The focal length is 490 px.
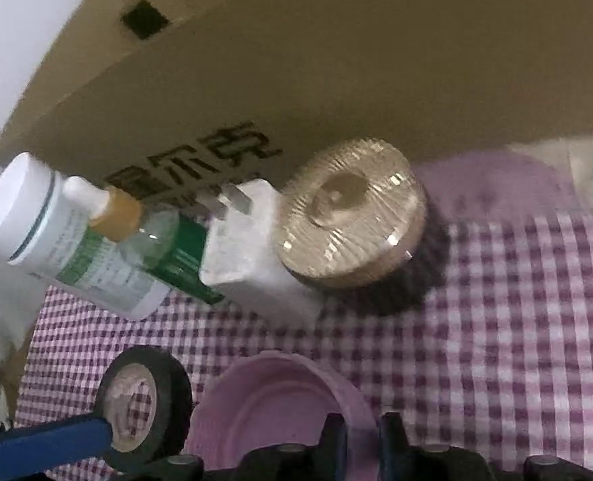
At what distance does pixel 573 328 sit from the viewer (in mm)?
141

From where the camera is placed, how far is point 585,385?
131 millimetres

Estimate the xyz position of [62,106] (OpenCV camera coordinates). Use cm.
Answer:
(-9.5, -5.6, 18.3)

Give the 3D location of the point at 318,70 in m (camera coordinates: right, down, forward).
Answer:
(0.006, -0.056, 0.159)

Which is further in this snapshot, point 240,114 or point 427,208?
point 240,114

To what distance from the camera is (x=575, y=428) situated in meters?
0.13

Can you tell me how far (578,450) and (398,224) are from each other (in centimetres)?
9.0

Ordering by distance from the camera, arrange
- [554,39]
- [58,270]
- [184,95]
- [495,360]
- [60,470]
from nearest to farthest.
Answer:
[554,39]
[495,360]
[184,95]
[58,270]
[60,470]

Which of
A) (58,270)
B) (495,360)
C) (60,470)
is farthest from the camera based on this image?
(60,470)

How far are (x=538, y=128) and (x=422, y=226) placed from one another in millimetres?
63

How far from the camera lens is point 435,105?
168 mm

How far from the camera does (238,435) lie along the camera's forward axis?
164mm

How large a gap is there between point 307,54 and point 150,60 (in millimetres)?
53

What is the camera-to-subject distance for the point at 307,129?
0.19 m

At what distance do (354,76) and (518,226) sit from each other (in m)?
0.08

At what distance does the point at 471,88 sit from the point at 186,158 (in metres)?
0.12

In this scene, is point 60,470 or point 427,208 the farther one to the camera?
point 60,470

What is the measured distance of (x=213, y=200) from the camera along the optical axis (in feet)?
0.82

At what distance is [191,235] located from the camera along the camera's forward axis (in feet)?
0.68

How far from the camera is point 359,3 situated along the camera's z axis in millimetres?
131

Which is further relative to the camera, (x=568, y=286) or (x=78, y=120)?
(x=78, y=120)

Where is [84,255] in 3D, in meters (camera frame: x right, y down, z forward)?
(-0.098, 0.005, 0.219)

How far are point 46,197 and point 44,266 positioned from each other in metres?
0.03
